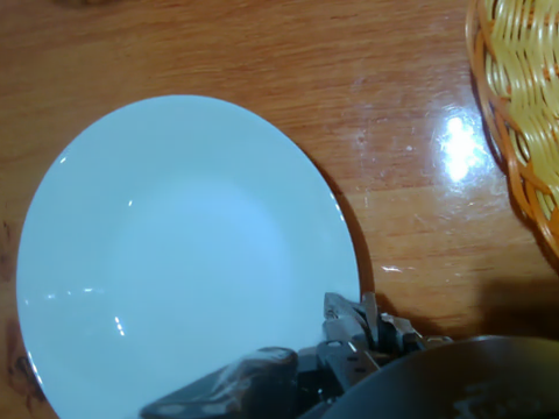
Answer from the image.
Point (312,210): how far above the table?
Around 2.4 centimeters

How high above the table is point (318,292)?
Around 1.7 centimeters

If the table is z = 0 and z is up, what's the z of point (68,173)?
Around 3.0 centimeters

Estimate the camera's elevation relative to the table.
Around 27.3 centimeters

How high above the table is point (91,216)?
Around 1.8 centimeters

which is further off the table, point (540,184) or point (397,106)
Point (540,184)

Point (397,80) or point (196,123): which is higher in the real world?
Point (196,123)

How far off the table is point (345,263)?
Around 2.9 centimeters

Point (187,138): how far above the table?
Around 1.9 centimeters

